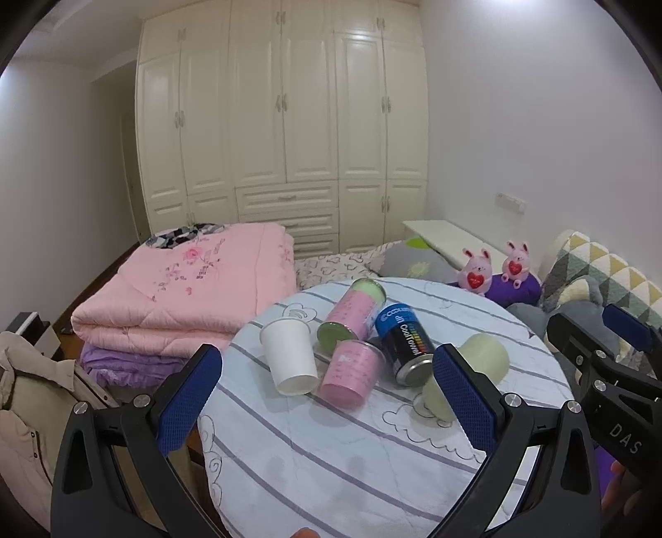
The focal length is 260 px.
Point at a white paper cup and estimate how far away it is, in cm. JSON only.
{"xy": [286, 337], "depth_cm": 31.0}
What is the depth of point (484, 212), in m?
1.358
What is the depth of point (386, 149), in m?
1.811
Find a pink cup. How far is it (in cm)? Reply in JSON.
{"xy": [355, 366], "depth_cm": 27.5}
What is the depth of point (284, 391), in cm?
28.3
